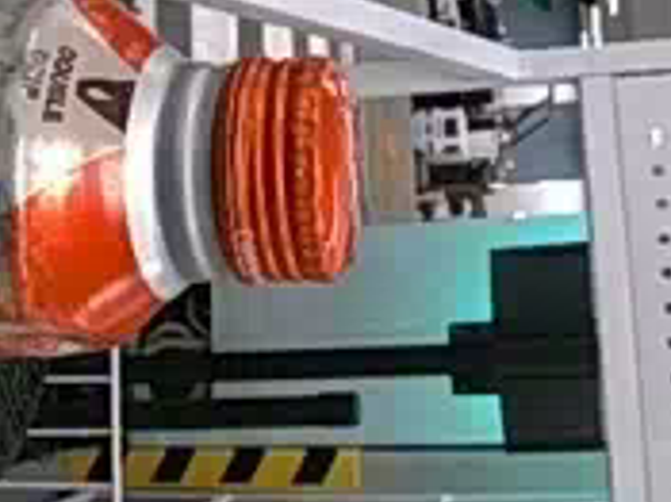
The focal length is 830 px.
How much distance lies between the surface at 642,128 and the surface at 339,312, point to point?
about 175.7 cm
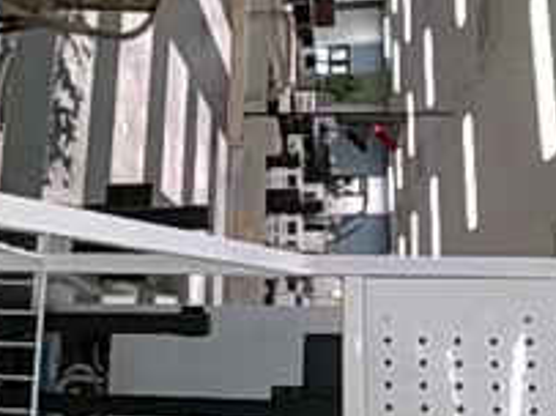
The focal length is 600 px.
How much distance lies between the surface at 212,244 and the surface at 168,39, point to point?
about 450.4 cm
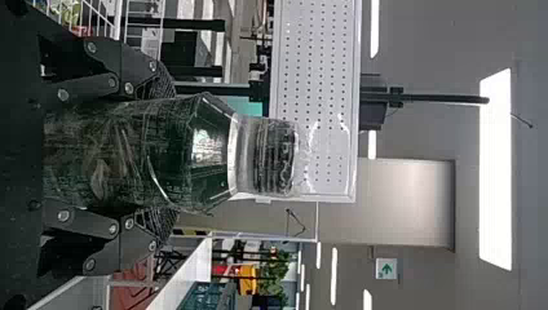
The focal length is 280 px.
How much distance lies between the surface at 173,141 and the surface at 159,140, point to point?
about 0.7 cm
